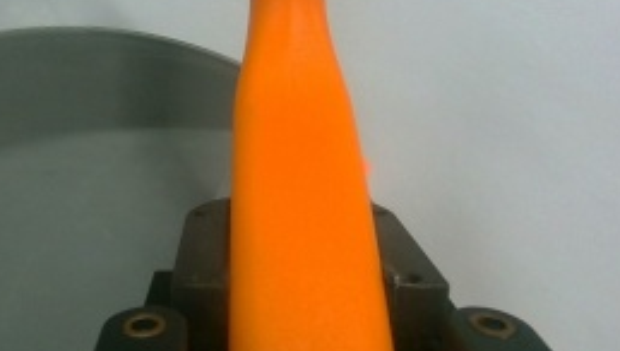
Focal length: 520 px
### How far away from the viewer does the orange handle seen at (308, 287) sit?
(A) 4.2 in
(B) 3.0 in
B

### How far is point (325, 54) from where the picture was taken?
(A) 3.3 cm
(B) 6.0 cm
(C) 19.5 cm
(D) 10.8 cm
D

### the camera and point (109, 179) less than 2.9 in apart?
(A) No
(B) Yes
A

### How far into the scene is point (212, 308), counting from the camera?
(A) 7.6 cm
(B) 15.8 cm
A

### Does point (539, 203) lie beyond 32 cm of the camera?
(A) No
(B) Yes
A

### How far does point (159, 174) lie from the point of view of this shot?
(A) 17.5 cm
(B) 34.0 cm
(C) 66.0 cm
A

